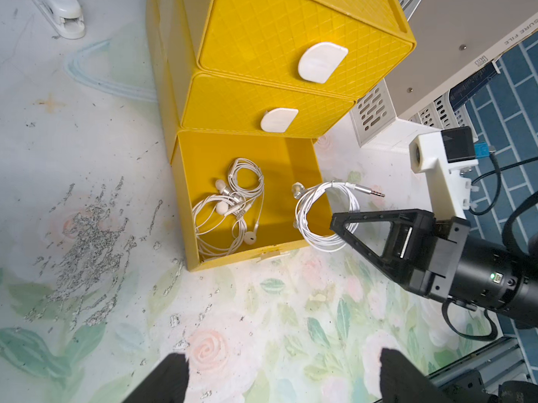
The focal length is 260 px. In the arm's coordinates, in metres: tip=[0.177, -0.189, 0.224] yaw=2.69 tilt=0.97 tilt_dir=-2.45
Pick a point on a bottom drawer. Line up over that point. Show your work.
Bottom drawer: at (205, 151)
Going straight down, the gripper lands at: (176, 332)
Gap right in the image ≈ 0.005 m
Gap up in the image ≈ 0.205 m
Image right, in the arm's axes = (cos(yaw), sin(yaw)) = (cos(2.69), sin(2.69)) = (-0.900, 0.436)
Image up, in the arm's axes = (-sin(yaw), cos(yaw)) = (-0.436, -0.900)
Move = gap right × image right + gap up × image up = 0.005 × (-0.900, 0.436) + 0.205 × (-0.436, -0.900) = (-0.094, -0.182) m
New position = tip + move = (0.177, -0.189) + (-0.094, -0.182) = (0.083, -0.371) m
Distance to move = √((-0.094)² + (-0.182)²) = 0.205 m
Already lined up (within 0.02 m)? 0.205 ≥ 0.02, so no
